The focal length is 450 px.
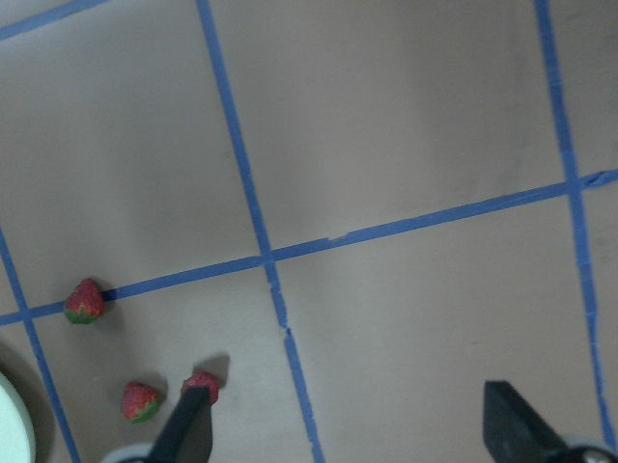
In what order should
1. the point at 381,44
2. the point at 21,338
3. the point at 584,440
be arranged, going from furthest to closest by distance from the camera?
the point at 21,338
the point at 584,440
the point at 381,44

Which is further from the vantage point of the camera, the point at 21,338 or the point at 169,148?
the point at 21,338

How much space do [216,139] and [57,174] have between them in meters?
0.15

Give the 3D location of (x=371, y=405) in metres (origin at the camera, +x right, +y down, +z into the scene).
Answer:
(0.053, 0.149, 0.387)

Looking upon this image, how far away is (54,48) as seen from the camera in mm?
372

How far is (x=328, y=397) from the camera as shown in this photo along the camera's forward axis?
1.282 ft

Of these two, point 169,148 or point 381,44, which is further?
point 169,148

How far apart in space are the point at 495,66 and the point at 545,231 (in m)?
0.13

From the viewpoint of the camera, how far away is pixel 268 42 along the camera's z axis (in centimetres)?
35.1

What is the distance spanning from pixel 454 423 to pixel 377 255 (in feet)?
0.53

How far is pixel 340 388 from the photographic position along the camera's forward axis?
388 millimetres

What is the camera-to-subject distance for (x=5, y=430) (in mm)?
425

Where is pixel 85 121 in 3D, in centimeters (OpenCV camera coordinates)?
(-19.0, -9.5, 37.8)

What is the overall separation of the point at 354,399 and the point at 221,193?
211mm

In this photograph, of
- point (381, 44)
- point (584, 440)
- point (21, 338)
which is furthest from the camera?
point (21, 338)

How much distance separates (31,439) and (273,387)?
23.2 centimetres

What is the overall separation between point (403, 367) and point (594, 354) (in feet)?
0.50

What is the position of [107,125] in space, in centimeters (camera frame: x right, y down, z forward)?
(-17.1, -9.0, 37.7)

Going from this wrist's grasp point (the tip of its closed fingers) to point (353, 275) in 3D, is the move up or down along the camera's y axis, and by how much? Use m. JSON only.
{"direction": "up", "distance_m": 0.023}

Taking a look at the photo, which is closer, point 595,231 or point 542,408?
point 595,231

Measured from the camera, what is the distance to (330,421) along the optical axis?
394mm

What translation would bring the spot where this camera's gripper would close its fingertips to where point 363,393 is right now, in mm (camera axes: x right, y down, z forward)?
(34, 80, 226)

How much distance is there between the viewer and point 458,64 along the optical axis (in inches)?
13.25

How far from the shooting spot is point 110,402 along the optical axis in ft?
1.37

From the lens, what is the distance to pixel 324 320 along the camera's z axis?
38.0 centimetres

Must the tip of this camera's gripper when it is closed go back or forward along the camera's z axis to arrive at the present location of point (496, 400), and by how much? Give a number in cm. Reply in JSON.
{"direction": "back", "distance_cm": 2.5}

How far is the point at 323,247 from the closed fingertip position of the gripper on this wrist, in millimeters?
215
